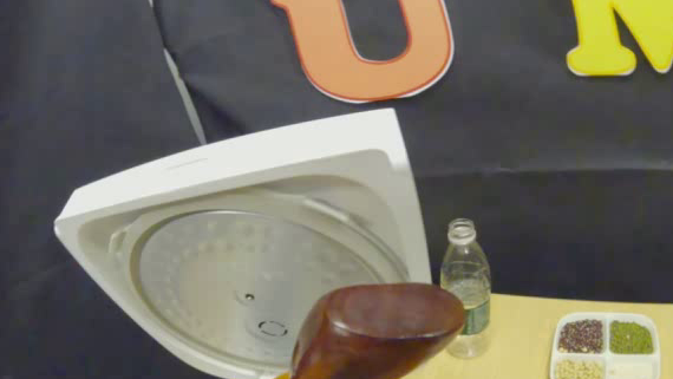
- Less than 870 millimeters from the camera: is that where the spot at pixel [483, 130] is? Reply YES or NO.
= YES
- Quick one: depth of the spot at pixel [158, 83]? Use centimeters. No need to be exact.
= 67
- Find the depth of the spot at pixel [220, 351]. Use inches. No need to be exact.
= 11
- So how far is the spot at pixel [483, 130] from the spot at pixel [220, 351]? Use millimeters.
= 521
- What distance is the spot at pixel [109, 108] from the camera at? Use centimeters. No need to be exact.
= 70
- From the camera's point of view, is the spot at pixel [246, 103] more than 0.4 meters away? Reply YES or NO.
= YES
